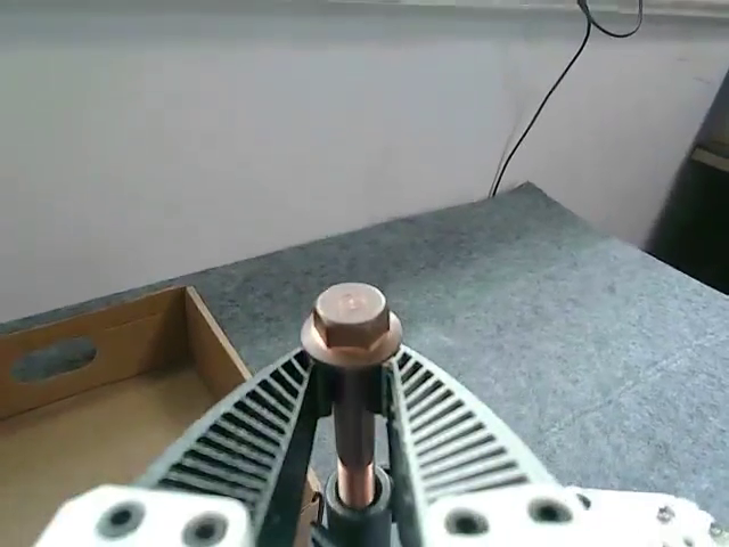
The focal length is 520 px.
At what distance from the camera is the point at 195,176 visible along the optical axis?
438mm

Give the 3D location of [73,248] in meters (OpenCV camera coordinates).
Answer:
(-0.222, -0.014, 0.409)

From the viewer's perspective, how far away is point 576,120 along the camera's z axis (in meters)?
0.721

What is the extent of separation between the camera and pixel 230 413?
9.6 centimetres

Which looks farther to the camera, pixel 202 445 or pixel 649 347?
pixel 649 347

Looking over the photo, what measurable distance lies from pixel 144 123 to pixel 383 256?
25.7cm

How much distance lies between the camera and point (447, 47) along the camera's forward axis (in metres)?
0.525

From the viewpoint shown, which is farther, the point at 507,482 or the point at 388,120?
the point at 388,120

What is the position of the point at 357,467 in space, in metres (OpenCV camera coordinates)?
(0.000, 0.048, 0.124)

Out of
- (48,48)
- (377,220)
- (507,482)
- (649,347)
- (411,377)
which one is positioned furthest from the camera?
(377,220)

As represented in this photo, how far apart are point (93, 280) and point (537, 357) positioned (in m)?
0.380

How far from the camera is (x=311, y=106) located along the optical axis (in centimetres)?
46.9

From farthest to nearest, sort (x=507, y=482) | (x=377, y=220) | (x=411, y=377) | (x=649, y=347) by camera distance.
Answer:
1. (x=377, y=220)
2. (x=649, y=347)
3. (x=411, y=377)
4. (x=507, y=482)

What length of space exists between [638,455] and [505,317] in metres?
0.155

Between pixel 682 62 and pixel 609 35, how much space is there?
226mm

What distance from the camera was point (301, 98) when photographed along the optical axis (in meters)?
0.459

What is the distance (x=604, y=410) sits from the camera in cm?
40.8

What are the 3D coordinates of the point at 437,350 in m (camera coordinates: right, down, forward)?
(0.069, 0.070, 0.431)

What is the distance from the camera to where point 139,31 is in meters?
0.353

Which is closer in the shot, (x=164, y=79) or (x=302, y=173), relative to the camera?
(x=164, y=79)

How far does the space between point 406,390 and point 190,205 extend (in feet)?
1.292

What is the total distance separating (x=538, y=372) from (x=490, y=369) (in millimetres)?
42

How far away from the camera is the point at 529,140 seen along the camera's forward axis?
681mm
